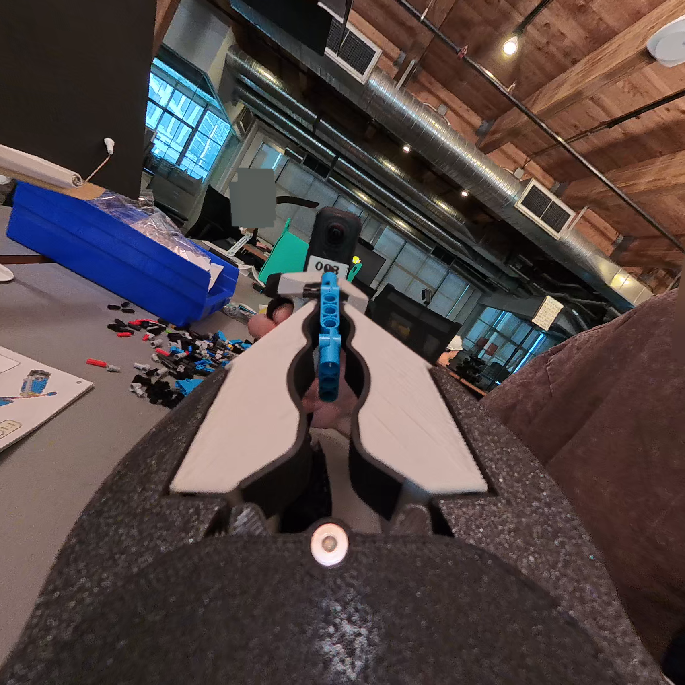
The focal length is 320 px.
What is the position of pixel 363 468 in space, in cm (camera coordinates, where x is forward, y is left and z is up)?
(7.3, -0.4, -2.8)

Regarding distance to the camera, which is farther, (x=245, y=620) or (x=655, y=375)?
(x=655, y=375)

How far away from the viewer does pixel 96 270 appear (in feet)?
1.506

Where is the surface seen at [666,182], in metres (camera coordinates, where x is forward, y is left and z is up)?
(2.921, -2.841, 1.417)

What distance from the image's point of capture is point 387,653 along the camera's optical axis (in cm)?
4.2

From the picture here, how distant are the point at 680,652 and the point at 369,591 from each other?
0.311m

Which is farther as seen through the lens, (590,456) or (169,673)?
(590,456)

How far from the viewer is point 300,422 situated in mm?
78

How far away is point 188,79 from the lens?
4.480 m

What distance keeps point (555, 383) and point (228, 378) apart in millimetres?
405

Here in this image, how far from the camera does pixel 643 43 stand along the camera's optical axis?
208.7cm

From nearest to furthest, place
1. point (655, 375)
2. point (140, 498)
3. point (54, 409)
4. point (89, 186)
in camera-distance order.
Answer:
point (140, 498) → point (54, 409) → point (655, 375) → point (89, 186)

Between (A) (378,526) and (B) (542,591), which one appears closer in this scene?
(B) (542,591)

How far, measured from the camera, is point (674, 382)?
27.9 centimetres

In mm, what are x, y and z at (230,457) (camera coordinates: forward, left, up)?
(69, 24, -25)

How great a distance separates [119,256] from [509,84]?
4.140m

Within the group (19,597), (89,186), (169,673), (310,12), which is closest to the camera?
(169,673)

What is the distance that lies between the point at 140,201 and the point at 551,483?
695 millimetres

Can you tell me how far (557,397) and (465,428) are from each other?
359 mm

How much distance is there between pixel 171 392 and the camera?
1.076ft

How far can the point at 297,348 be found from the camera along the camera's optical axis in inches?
4.01

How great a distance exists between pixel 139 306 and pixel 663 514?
24.44 inches

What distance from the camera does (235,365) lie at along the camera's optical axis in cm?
9.4
